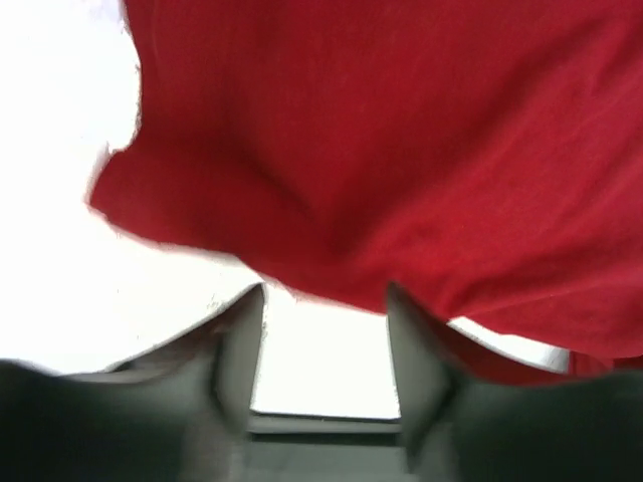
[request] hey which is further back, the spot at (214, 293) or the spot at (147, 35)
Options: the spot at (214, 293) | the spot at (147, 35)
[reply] the spot at (214, 293)
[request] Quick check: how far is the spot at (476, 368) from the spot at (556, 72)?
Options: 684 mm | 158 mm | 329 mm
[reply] 158 mm
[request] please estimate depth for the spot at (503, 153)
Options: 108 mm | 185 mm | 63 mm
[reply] 185 mm
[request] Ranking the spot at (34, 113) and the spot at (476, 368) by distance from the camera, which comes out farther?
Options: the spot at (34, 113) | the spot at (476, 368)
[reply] the spot at (34, 113)
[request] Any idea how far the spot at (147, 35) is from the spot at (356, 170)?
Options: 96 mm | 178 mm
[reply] 96 mm
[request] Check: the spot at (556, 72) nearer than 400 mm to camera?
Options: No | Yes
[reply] Yes
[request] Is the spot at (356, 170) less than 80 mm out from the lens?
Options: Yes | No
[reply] No
